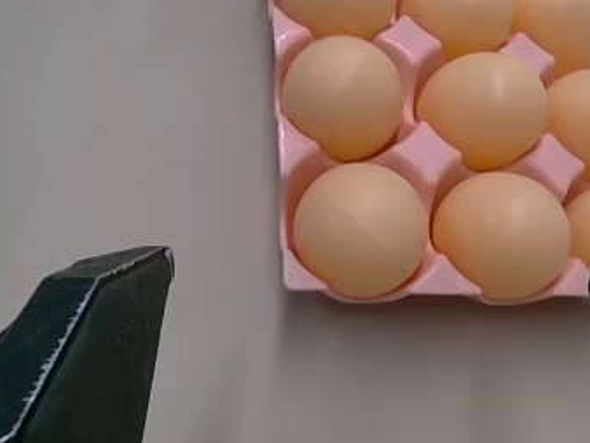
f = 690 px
From the camera's viewpoint, the closer of the spot at pixel (377, 35) and the spot at pixel (346, 243) is the spot at pixel (346, 243).
The vector from the spot at pixel (543, 107) to the spot at pixel (137, 279) has a length of 17.5 cm.
Given the spot at pixel (269, 194) and the spot at pixel (435, 386), the farther one from the lens is the spot at pixel (269, 194).
The depth of the spot at pixel (137, 279) is 8.6 cm.
Relative to the camera, the spot at pixel (543, 107) sits at a depth of 22.2 cm.
The spot at pixel (164, 286) is at a depth of 10.0 cm.
